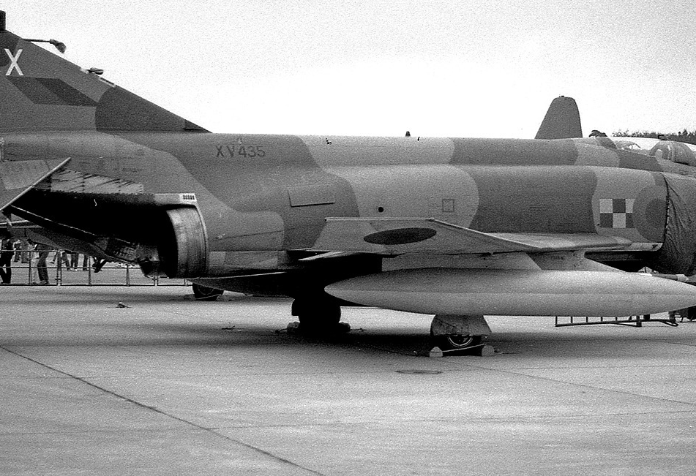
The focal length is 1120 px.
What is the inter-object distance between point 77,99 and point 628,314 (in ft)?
24.2

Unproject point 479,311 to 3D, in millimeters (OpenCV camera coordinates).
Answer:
(1529, 857, 13066)

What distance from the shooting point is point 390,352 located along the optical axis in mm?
13874

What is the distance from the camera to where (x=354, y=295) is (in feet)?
43.9

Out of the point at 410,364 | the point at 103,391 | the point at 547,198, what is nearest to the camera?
the point at 103,391

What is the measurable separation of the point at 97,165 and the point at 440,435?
7500 millimetres

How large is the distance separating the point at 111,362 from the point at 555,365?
4864mm

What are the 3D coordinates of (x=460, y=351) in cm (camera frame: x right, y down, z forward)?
(134, 135, 1345)

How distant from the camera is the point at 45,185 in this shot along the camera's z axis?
13.7 m

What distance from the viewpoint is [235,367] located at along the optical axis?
39.4 ft

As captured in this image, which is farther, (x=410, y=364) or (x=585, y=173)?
(x=585, y=173)

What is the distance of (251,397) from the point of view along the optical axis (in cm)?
973

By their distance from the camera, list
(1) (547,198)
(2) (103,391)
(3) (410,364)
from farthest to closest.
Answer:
(1) (547,198), (3) (410,364), (2) (103,391)

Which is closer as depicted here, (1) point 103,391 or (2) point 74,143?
(1) point 103,391

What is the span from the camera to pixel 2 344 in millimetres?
14222

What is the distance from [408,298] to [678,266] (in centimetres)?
488

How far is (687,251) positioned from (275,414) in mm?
8941

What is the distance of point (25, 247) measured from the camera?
1764 inches

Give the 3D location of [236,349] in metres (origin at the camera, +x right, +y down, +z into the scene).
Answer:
(-1.38, 1.38, 13.99)

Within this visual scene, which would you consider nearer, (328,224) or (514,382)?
(514,382)

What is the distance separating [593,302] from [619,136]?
4401 mm

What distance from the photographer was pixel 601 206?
15361 mm

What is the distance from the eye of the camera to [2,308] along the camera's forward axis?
2183cm
